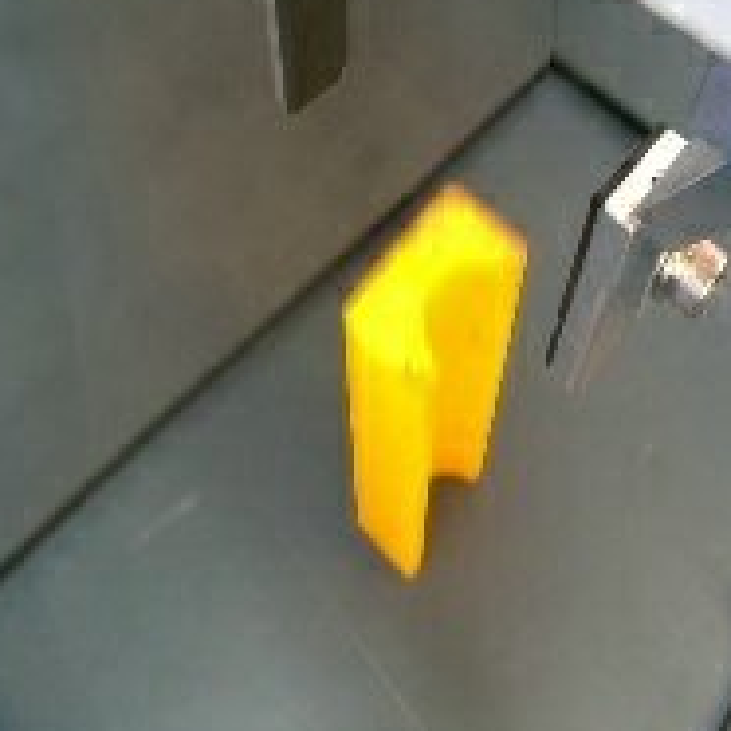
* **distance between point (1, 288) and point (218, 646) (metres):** 0.124
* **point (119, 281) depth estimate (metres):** 0.243
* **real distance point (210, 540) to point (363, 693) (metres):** 0.073
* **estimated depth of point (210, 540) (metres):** 0.243
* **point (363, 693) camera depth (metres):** 0.218
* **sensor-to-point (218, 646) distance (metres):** 0.226
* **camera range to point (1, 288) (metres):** 0.224
